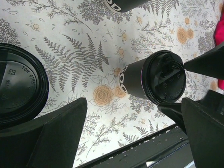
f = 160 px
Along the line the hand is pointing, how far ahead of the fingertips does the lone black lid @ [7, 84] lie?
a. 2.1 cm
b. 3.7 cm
b. 3.7 cm

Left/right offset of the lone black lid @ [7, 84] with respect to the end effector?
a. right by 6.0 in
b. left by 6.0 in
b. left by 6.0 in

